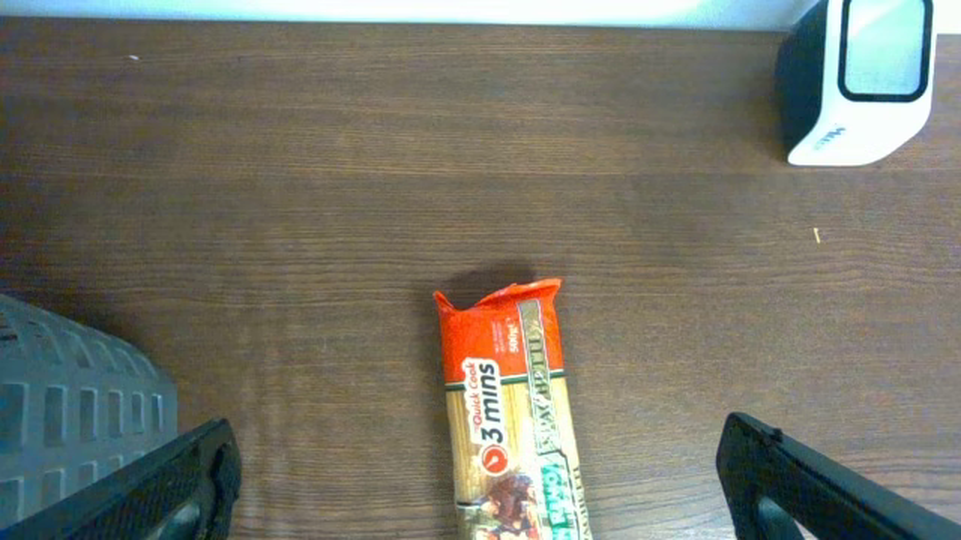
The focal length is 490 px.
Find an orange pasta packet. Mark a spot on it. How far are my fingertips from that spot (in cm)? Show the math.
Where the fingertips would meet: at (478, 443), depth ≈ 9.5 cm
Orange pasta packet: at (503, 413), depth ≈ 32.1 cm
Ahead = object depth - fingertip depth = 32.1 - 9.5 = 22.6 cm
Right of the fingertips ≈ 1.5 cm
Down from the fingertips ≈ 6.0 cm
Straight-line distance = sqrt(ahead^2 + right^2 + down^2) = sqrt(22.6^2 + 1.5^2 + 6.0^2) = 23.4 cm
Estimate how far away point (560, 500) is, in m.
0.312
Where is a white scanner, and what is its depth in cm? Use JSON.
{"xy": [853, 68], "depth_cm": 37.1}
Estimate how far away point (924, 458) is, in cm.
37.0
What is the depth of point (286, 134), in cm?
40.1
